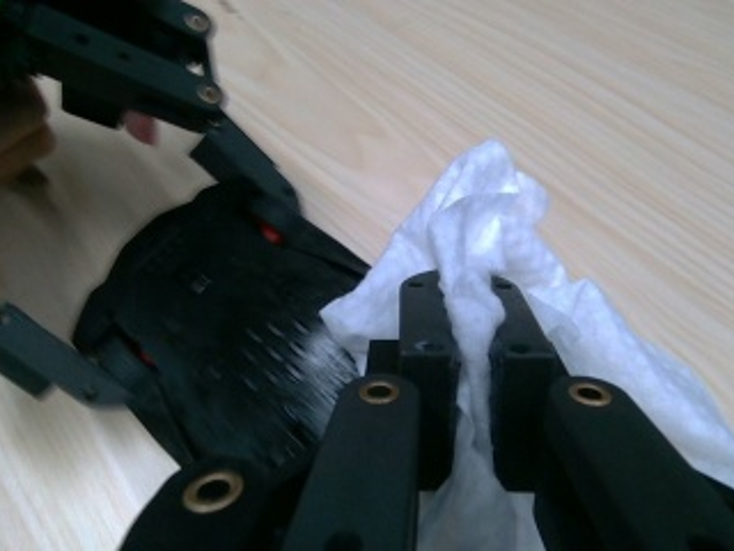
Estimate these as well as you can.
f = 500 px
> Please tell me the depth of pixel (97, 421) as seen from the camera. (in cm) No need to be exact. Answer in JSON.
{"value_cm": 15}
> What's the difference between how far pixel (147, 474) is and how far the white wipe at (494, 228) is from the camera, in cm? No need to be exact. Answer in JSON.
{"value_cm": 5}
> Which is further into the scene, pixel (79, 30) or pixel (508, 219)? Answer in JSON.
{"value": "pixel (79, 30)"}
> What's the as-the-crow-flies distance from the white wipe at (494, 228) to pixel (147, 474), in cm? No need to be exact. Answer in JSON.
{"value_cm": 12}
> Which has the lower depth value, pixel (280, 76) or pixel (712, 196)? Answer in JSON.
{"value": "pixel (712, 196)"}
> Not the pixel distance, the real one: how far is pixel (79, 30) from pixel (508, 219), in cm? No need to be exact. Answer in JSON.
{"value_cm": 13}
